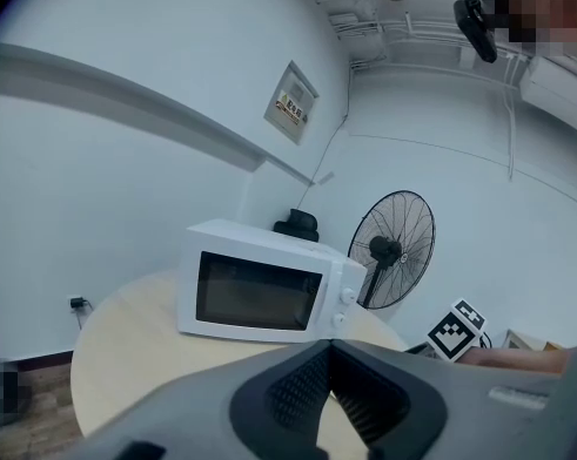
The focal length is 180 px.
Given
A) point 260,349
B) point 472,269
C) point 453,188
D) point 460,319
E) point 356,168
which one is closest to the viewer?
point 460,319

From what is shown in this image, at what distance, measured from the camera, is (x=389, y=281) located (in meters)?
1.039

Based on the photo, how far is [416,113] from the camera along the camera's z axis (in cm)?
136.1

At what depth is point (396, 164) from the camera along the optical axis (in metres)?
1.444

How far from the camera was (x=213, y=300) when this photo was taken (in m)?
0.372

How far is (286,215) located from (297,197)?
218mm

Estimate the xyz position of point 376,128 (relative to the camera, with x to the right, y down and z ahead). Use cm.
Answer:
(86.3, -109.7, 160.3)

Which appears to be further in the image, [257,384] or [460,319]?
[460,319]

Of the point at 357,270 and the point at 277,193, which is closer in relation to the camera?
the point at 357,270

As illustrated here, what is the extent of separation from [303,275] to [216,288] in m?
0.196

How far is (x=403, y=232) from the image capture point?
3.248 feet

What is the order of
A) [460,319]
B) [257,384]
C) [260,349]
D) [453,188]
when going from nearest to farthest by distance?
[257,384], [460,319], [260,349], [453,188]

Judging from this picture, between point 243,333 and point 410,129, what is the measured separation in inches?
80.98

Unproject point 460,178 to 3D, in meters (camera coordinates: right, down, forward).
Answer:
(1.439, -0.510, 1.087)

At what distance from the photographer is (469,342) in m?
0.128

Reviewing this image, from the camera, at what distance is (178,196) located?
105.5 cm

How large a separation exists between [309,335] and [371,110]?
2194 millimetres

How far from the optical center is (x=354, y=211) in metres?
1.634

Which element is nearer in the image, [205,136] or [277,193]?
[205,136]

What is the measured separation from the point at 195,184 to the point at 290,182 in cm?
82.7

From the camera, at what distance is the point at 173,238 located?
108.3 cm

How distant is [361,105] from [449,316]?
7.520ft

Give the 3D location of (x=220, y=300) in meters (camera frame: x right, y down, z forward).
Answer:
(-0.157, 0.154, 0.376)
